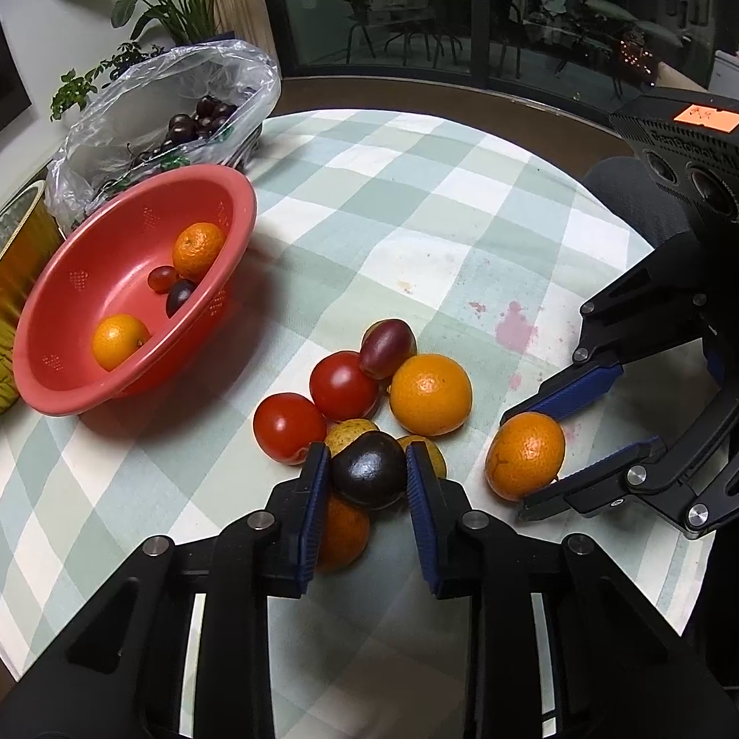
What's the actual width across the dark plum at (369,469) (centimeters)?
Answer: 2.7 cm
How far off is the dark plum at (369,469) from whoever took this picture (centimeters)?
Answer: 11.3 cm
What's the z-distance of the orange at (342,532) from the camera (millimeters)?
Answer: 116 mm
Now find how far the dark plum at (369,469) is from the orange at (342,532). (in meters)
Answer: 0.028 m
